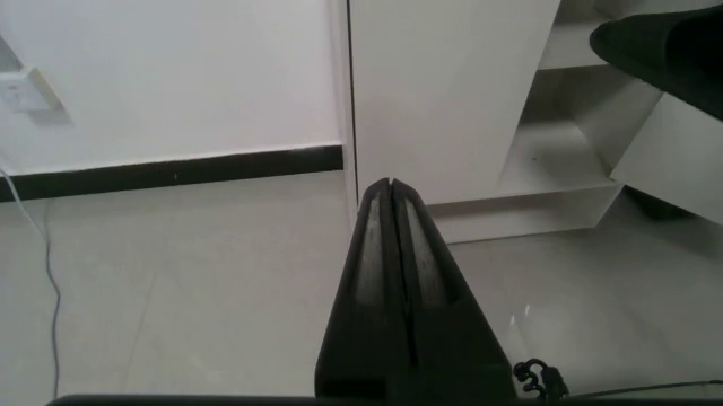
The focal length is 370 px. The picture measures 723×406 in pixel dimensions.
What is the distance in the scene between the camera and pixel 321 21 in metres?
0.562

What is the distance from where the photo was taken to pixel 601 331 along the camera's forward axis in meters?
0.544

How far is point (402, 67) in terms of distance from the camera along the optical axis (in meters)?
0.385

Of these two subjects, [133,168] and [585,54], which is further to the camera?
[133,168]

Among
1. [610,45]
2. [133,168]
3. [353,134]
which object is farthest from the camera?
[133,168]

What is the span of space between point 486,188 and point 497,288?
17.0cm

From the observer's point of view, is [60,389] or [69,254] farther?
[69,254]

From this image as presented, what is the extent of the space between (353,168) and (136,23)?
390 mm

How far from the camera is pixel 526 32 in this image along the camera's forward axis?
37.7 centimetres

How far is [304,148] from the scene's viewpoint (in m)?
0.713

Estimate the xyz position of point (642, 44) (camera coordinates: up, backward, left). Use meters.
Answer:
(0.125, -0.274, -0.216)

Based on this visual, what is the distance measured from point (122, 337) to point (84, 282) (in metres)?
0.139

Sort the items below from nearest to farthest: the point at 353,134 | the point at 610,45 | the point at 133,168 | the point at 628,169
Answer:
1. the point at 610,45
2. the point at 353,134
3. the point at 628,169
4. the point at 133,168

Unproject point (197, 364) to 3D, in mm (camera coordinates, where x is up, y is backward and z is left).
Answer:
(-220, -518, 226)

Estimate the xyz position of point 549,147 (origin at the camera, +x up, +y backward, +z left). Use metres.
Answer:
(0.105, -0.618, -0.325)

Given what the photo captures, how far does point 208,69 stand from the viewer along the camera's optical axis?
0.590 metres

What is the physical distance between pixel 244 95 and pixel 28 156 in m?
0.407

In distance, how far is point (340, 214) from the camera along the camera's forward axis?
68.7 cm

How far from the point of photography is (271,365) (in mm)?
515

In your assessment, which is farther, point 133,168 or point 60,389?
point 133,168

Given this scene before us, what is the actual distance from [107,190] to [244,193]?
10.49 inches

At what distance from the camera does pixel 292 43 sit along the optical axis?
578 mm

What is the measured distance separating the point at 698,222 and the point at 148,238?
1.012 meters
